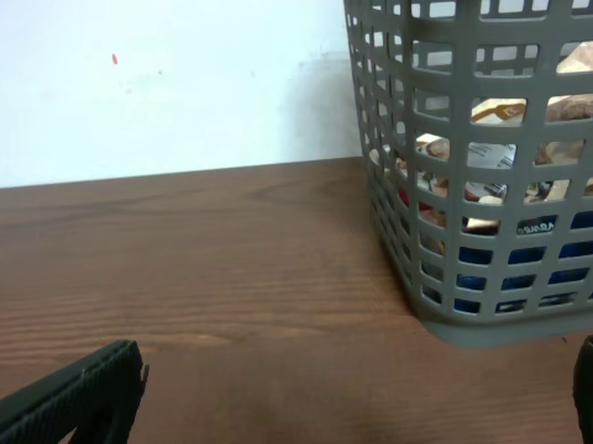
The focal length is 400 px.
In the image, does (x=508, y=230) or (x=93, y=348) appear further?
(x=93, y=348)

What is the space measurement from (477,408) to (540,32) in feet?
0.731

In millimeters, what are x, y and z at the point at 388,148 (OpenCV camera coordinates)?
(64, -51, 275)

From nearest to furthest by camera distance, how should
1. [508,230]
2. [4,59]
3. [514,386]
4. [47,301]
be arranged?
[508,230] < [514,386] < [47,301] < [4,59]

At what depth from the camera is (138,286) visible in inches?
15.73

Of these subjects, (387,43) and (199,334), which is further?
(199,334)

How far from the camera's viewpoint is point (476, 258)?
0.237 m

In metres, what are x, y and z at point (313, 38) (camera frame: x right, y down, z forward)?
(0.023, -0.244, 0.532)

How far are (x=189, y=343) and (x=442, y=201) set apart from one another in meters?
0.228

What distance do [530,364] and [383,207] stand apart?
0.541 feet

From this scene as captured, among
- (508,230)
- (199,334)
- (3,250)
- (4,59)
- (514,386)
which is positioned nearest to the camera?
(508,230)

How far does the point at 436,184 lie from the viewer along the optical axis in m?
0.229

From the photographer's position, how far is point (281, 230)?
459 mm

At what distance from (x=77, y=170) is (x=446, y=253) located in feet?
1.889

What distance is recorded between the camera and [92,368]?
8.3 centimetres

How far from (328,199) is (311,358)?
24.8 centimetres

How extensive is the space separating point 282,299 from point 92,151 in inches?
16.27

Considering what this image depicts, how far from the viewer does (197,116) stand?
1.919ft

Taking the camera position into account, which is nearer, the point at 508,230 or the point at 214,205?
the point at 508,230

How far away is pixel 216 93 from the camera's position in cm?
56.8

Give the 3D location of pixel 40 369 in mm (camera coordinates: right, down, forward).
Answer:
(-196, 113, 324)

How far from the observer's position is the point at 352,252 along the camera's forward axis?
0.410 m

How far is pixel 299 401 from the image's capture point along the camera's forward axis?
0.273m
